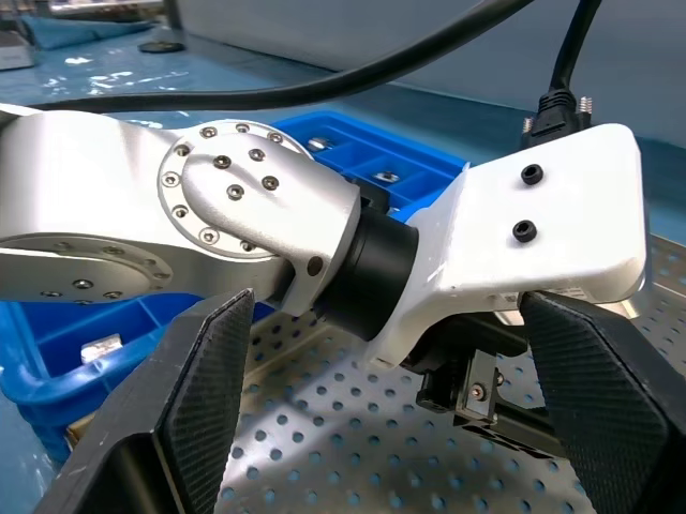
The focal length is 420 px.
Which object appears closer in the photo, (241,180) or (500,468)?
(241,180)

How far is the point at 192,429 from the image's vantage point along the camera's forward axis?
65mm

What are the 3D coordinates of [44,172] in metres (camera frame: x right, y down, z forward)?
(-0.077, -0.023, 0.112)

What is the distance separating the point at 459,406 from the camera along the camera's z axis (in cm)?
13.5

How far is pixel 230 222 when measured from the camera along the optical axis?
0.407 feet

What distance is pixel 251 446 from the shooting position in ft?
0.74

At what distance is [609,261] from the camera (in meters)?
0.09

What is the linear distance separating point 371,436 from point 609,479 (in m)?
0.18

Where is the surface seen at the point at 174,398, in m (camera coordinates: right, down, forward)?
(-0.024, 0.021, 0.062)

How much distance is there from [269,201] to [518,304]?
75 millimetres

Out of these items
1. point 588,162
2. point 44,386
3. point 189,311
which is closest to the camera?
point 189,311

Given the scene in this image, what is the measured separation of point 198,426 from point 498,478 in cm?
20.0

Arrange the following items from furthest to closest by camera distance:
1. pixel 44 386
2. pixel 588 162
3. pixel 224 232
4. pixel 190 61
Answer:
pixel 190 61 → pixel 44 386 → pixel 224 232 → pixel 588 162

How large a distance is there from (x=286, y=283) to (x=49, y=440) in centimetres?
14.3

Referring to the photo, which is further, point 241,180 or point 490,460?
point 490,460

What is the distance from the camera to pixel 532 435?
147mm

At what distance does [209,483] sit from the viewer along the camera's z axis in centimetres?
7.1

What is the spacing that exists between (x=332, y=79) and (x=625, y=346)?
98mm

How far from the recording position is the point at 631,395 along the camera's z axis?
0.06 metres

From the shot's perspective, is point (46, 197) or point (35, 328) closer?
point (46, 197)

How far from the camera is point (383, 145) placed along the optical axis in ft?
1.48

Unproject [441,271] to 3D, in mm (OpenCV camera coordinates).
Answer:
(28, 4, 113)

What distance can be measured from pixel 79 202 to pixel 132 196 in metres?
0.01
